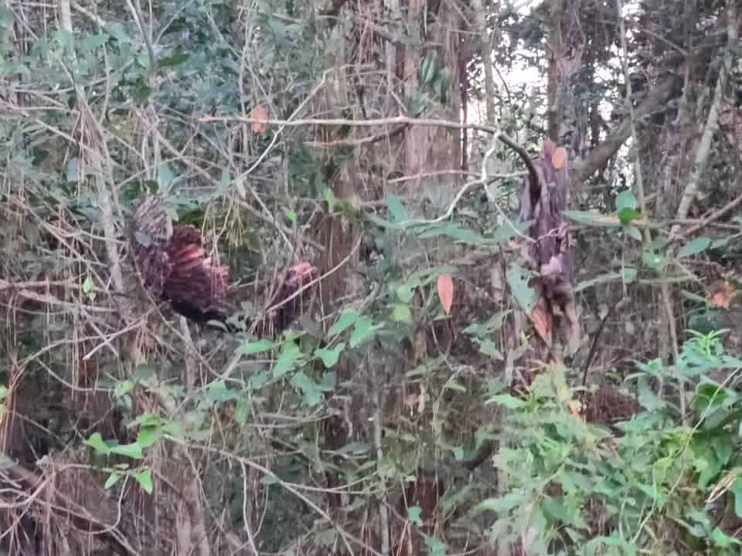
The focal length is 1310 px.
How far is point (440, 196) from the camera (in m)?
3.199
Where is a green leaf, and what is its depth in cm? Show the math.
Location: (521, 288)
Edge pixels: (512, 266), (530, 313)
Size in the image = √((530 - 512)² + (313 - 266)²) = 50 px
Real size ≈ 10.7 cm
Depth = focal length × real size / size in the image = 1310 × 10.7 / 50 = 280.3 cm
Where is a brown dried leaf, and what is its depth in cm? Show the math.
Location: (542, 320)
Edge pixels: (539, 298), (548, 344)
Size in the image = √((548 - 539)² + (344 - 298)²) = 47 px
Real size ≈ 10.3 cm
Depth = focal length × real size / size in the image = 1310 × 10.3 / 47 = 287.1 cm
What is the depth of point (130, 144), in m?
3.349
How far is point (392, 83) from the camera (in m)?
3.558
